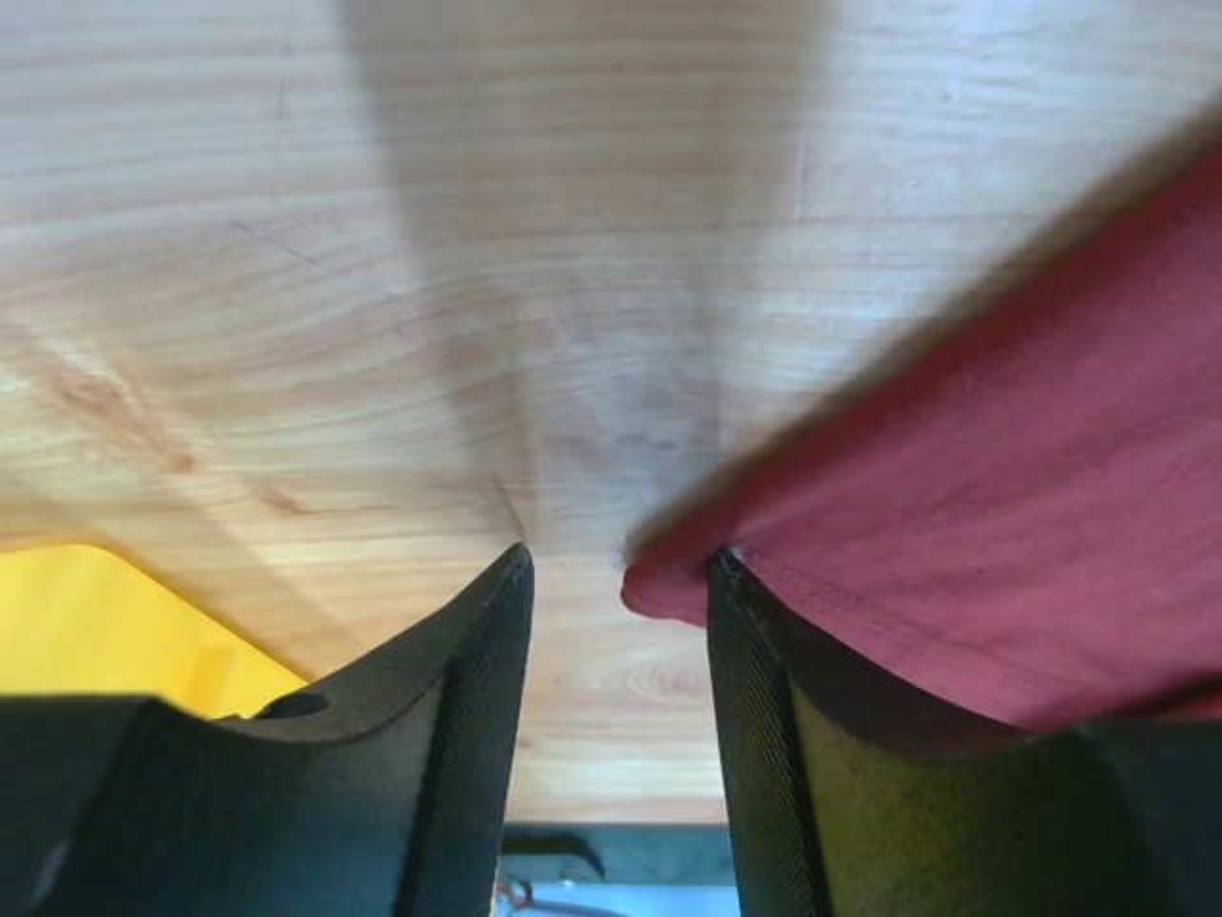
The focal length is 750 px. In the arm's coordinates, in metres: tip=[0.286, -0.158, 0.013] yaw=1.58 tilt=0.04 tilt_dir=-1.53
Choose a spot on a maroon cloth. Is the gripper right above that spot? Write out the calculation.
Maroon cloth: at (999, 526)
Where the gripper would land: (619, 548)
Gap right in the picture ≈ 0.068 m
Gap up in the picture ≈ 0.019 m
Picture right, in the arm's axes = (cos(yaw), sin(yaw)) = (cos(1.58), sin(1.58)) = (-0.009, 1.000)
Picture up, in the arm's axes = (-sin(yaw), cos(yaw)) = (-1.000, -0.009)
Move = gap right × picture right + gap up × picture up = 0.068 × (-0.009, 1.000) + 0.019 × (-1.000, -0.009) = (-0.020, 0.068) m
Goal = tip + move = (0.286, -0.158) + (-0.020, 0.068) = (0.266, -0.090) m
Distance to move = √((-0.020)² + 0.068²) = 0.071 m
Lined up (within 0.02 m)? 0.071 ≥ 0.02, so no
